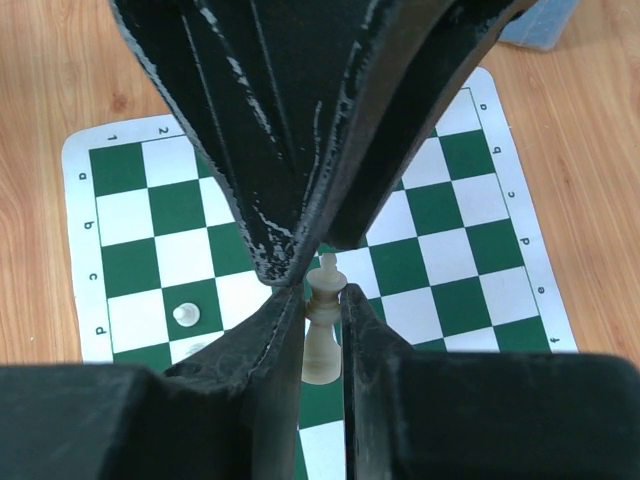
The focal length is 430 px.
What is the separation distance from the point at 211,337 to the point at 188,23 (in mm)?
237

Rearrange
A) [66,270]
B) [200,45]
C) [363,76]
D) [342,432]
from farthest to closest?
[66,270] → [342,432] → [200,45] → [363,76]

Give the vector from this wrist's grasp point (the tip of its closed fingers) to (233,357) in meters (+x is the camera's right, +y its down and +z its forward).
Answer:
(-0.018, 0.005, -0.066)

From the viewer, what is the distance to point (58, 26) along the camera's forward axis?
1.128ft

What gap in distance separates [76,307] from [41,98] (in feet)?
0.534

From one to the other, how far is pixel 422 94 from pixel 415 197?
22.1cm

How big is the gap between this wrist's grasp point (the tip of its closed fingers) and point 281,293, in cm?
2.3

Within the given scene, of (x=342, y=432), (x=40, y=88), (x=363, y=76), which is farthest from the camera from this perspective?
(x=40, y=88)

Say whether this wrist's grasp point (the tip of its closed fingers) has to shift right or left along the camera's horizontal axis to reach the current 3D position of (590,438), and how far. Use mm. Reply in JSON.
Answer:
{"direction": "right", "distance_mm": 18}

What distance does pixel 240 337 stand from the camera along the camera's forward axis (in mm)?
96

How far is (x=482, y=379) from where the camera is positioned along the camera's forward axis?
3.2 cm

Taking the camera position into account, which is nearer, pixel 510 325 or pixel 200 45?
pixel 200 45

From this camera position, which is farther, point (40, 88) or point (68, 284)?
point (40, 88)

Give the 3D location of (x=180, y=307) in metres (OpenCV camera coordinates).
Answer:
(-0.094, 0.046, 0.296)

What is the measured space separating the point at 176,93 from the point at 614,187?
0.350 metres

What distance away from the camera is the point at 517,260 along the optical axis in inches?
12.25

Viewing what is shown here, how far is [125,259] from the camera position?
12.01 inches

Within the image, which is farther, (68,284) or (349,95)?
(68,284)

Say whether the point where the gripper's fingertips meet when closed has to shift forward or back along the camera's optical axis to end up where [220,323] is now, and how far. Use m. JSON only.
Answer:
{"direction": "forward", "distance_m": 0.148}

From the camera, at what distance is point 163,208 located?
1.028ft

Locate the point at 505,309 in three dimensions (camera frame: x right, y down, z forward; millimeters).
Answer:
(134, 50, 303)

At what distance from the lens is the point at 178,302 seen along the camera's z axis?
300mm

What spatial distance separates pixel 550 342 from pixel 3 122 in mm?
432

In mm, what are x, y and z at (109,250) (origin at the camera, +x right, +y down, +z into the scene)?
(-147, 7, 306)

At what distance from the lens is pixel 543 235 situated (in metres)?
0.317

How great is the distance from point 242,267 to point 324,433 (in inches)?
4.91

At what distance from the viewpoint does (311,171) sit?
0.091m
